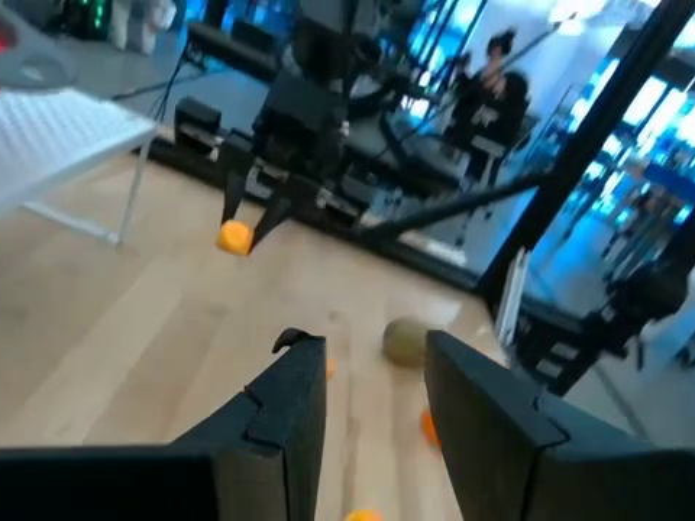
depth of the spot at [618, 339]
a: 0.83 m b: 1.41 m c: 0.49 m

a

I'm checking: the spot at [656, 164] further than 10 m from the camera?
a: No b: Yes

a

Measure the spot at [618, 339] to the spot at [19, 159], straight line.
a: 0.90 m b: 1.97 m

a

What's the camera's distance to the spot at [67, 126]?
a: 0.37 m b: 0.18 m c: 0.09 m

a

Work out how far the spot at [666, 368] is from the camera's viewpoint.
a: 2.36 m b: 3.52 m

b

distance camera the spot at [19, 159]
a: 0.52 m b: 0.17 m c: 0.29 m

c

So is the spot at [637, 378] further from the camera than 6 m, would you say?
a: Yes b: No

b

